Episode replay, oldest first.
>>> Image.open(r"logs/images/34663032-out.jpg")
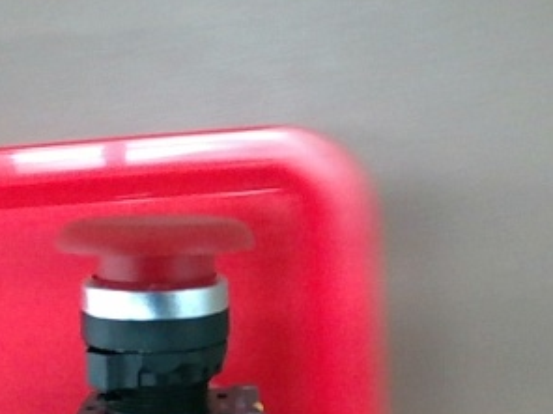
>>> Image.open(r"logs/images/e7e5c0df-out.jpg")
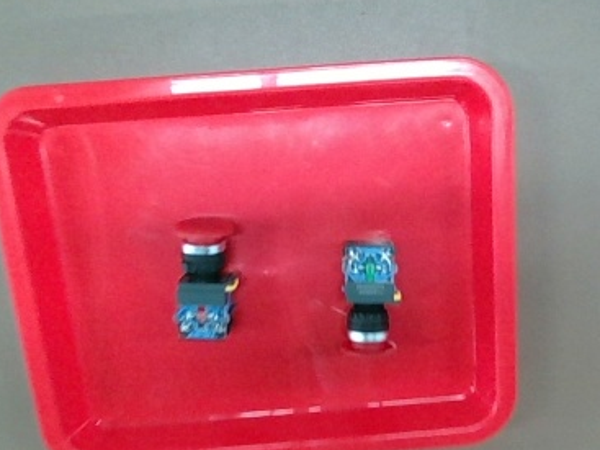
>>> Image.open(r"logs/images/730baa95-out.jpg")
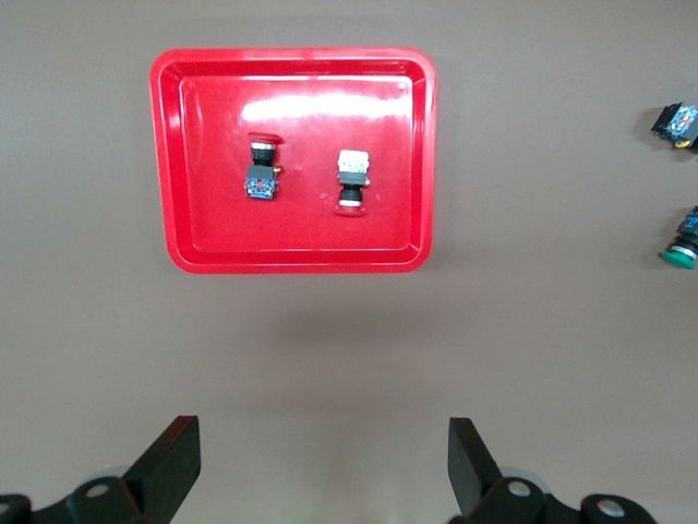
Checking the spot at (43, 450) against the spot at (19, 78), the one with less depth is the spot at (19, 78).
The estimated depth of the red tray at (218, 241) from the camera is 21.8 in.
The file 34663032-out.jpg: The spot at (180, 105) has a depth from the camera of 11.1 in.
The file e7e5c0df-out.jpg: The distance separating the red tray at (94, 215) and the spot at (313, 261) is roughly 6.0 in.
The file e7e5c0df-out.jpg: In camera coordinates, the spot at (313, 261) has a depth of 17.5 in.
